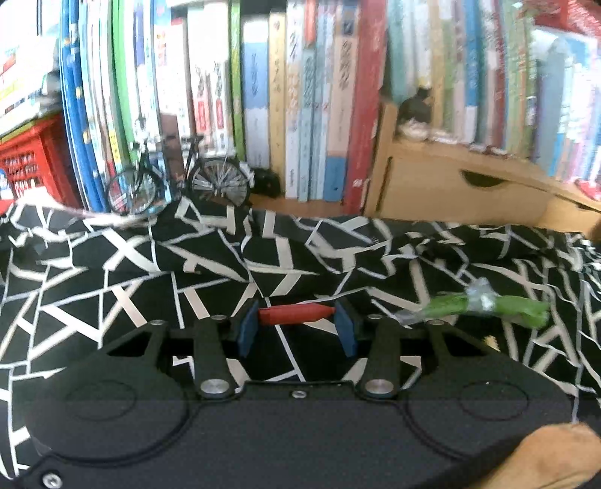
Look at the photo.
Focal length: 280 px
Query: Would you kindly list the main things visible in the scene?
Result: The scene contains a row of books, a miniature bicycle, a red basket, a wooden drawer unit, a patterned cloth, a red item, a green item and a dark gripper.
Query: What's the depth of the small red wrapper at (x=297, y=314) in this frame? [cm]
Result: 13.9 centimetres
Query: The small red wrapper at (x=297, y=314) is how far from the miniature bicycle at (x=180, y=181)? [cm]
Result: 22.6 centimetres
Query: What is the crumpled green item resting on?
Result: The patterned cloth
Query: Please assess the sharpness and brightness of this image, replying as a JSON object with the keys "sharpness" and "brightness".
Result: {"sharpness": "somewhat soft", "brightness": "bright"}
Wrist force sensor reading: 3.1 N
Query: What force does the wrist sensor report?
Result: 3.1 N
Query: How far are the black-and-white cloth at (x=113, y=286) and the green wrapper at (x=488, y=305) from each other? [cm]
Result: 32.3 centimetres
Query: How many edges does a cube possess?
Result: Twelve edges
